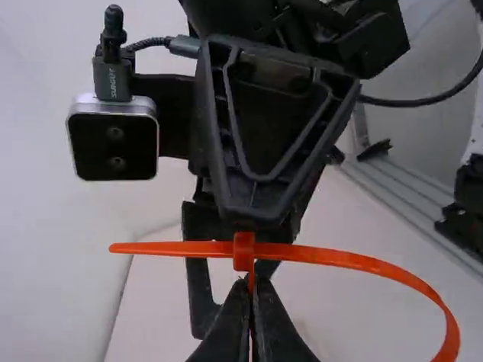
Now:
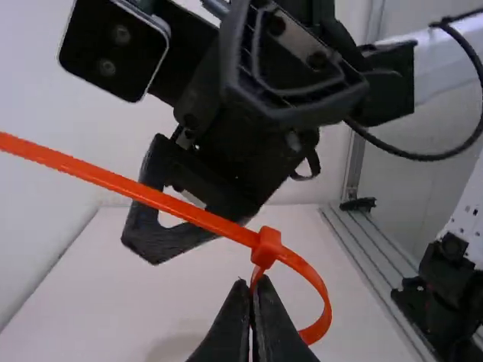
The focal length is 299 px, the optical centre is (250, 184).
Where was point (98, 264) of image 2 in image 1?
[156, 290]
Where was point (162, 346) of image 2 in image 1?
hidden
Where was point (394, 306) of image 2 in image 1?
[442, 238]
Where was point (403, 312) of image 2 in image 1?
[451, 240]
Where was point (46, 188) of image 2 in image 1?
[86, 240]
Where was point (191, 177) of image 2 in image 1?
moved
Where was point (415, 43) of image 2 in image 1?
out of view
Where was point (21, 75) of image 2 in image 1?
[25, 148]
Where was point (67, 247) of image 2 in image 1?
[123, 284]
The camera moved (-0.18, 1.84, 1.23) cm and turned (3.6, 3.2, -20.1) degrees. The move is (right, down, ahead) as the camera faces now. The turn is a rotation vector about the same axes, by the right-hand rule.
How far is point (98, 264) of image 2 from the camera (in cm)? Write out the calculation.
Same point in image 1: (156, 290)
Lens distortion: small
Corrected for the turn = (156, 290) rotated by (-3.6, -3.2, 20.1) degrees = (100, 270)
Disparity in y = 270 - 264 = 6 px, too small to triangulate
Estimated depth ≈ 66.2 cm
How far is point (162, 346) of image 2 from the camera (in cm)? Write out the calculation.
Same point in image 1: hidden, so can't triangulate
Estimated depth ≈ 44.5 cm
